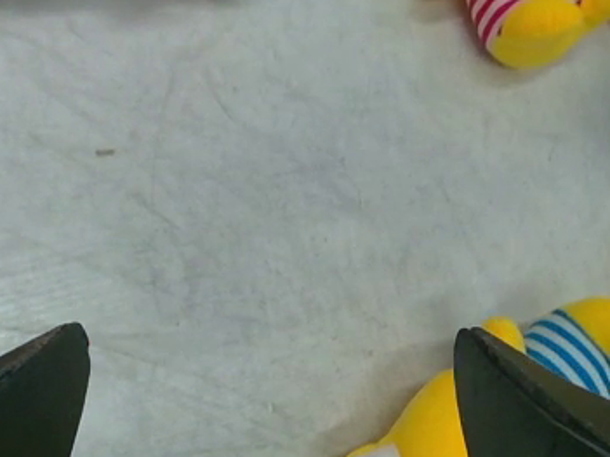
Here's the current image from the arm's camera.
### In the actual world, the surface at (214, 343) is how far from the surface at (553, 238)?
Looks like 26.4 centimetres.

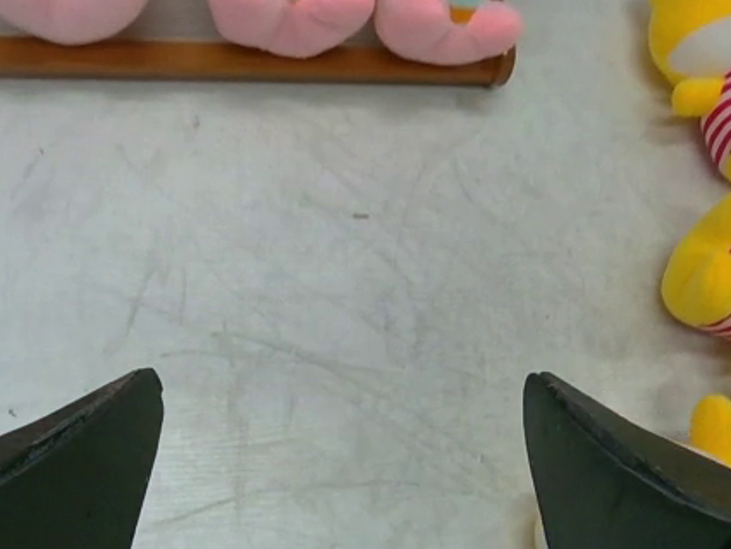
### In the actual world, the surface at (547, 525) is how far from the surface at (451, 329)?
Looks like 29.9 centimetres.

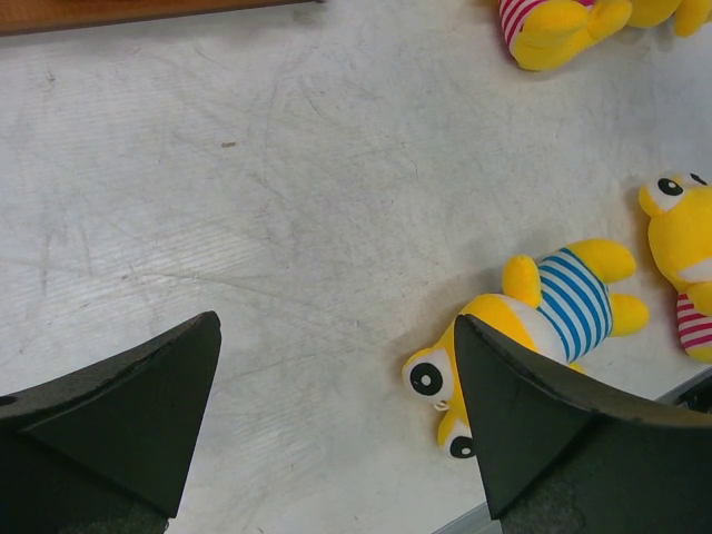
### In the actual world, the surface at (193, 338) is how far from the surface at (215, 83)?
Looks like 27.1 centimetres.

